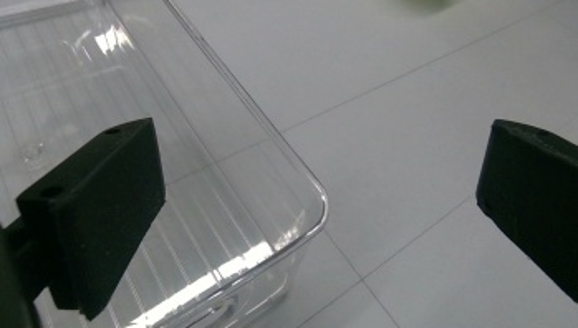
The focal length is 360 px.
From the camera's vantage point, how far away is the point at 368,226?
6.91 inches

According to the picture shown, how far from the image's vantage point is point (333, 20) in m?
0.27

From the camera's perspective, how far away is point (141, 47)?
8.95 inches

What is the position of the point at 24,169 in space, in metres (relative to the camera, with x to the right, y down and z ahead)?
(-0.123, 0.003, 0.168)

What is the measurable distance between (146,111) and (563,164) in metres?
0.19

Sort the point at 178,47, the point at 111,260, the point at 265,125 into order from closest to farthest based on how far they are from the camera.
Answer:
1. the point at 111,260
2. the point at 265,125
3. the point at 178,47

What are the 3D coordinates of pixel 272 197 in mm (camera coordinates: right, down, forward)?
(-8, 17, 178)

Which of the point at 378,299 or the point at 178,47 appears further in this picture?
the point at 178,47

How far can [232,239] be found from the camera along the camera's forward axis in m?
0.16

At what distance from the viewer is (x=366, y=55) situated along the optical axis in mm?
252

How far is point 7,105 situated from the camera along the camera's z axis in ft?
0.62

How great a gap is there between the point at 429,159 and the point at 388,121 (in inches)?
1.33

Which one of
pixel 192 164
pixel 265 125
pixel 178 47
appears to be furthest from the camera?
pixel 178 47

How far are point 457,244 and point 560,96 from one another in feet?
0.54

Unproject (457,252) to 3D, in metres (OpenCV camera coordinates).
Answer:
(0.083, 0.044, 0.174)

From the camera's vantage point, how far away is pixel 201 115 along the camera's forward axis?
202 mm

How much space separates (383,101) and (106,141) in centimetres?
18.2

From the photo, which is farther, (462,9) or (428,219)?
(462,9)

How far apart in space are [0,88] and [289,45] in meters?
0.17

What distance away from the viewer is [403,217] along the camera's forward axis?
18.1 centimetres

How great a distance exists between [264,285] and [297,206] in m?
0.04

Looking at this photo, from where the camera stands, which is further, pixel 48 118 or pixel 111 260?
pixel 48 118

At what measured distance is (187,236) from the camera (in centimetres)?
16.1
